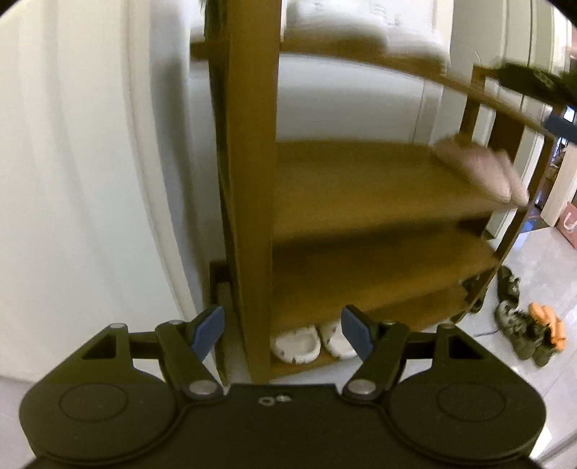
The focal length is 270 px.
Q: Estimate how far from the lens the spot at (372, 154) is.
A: around 43.4 centimetres
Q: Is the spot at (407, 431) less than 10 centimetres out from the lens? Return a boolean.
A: true
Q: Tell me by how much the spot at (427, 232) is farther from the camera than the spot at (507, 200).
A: around 20.3 centimetres
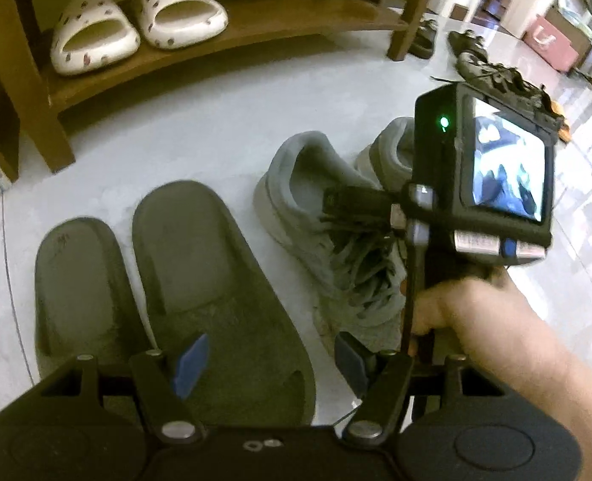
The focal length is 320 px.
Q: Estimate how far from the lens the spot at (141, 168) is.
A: around 33.6 centimetres
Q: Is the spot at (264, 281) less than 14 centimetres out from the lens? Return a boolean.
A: false
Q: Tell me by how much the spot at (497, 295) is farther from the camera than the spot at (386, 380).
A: around 5.4 centimetres
